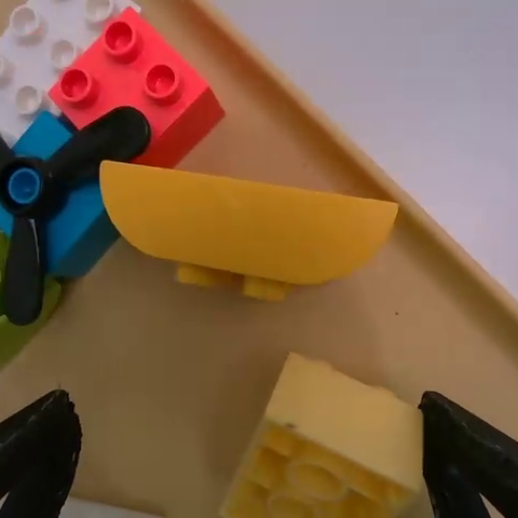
If the end effector wanted to touch the blue brick located at 81,231, how should it shift along each of its own axes? left by 0.041m, then up by 0.032m, then forward by 0.031m
What lateral offset separates the black three-bladed propeller located at 27,216 from the gripper's fingertips? left by 0.053m
What 3D move, in the hand's own frame, puts the fingertips on the red studded brick located at 146,87? left by 0.023m, then up by 0.066m, then forward by 0.041m
From the wrist camera, does the yellow brick located at 334,422 show up left or right of the gripper? right
For the gripper to line up with the black three-bladed propeller located at 27,216, what vertical move in the gripper's frame is needed? up by 0.037m
Camera distance of the yellow brick located at 334,422? 0.081m
